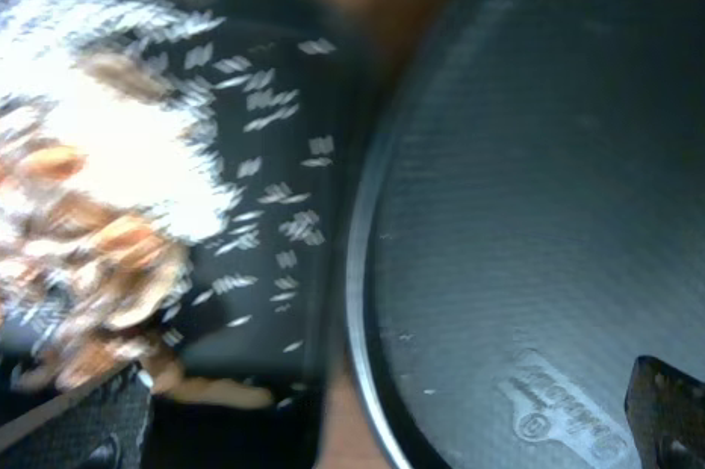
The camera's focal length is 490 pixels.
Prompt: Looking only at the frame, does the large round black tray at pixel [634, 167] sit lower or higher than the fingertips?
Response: Higher

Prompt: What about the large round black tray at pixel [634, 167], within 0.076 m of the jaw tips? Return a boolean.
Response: False

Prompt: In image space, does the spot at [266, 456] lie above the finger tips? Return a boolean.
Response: False

